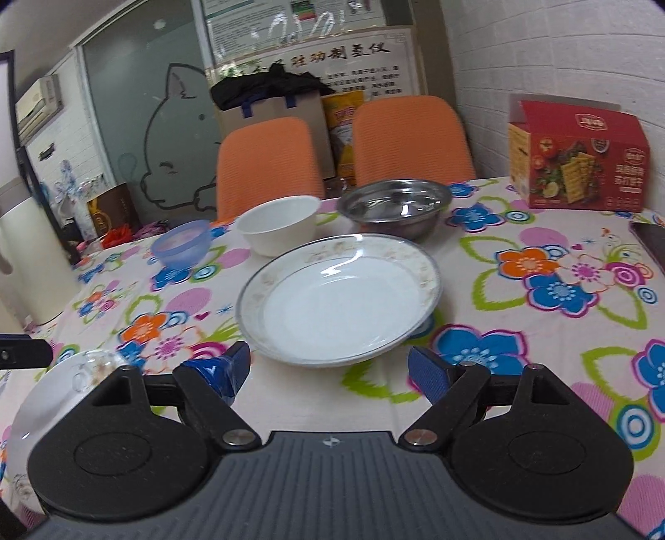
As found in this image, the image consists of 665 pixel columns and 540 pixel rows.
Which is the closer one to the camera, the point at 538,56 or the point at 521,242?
the point at 521,242

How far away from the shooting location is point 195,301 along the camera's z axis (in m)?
0.346

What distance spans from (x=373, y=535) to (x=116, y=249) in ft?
2.542

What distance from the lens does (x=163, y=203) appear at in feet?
5.234

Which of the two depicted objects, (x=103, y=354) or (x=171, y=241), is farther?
(x=171, y=241)

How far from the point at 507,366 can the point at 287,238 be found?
0.272m

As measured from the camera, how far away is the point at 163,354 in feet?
0.892

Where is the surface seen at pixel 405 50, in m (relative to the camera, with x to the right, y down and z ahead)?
(0.319, -0.975, 1.086)

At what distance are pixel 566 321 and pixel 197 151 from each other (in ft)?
5.493

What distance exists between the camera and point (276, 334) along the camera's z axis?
270 millimetres

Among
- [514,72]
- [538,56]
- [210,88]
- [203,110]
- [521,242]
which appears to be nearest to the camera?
[521,242]

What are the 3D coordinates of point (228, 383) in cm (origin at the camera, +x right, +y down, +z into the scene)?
(-3.8, 4.1, 10.4)

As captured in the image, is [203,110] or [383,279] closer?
[383,279]

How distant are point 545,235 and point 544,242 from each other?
0.067ft

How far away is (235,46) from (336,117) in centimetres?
61.3

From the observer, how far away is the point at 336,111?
3.935 feet

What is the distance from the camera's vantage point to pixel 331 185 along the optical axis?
1.215 metres

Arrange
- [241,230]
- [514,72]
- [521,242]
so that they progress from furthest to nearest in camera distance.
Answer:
1. [514,72]
2. [241,230]
3. [521,242]

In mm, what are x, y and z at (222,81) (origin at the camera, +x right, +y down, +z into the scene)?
(-486, -834, 1112)

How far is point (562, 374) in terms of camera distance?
16.7cm

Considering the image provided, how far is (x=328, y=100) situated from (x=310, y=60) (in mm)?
227

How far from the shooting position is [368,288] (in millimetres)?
304

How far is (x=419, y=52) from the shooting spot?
1.083 metres
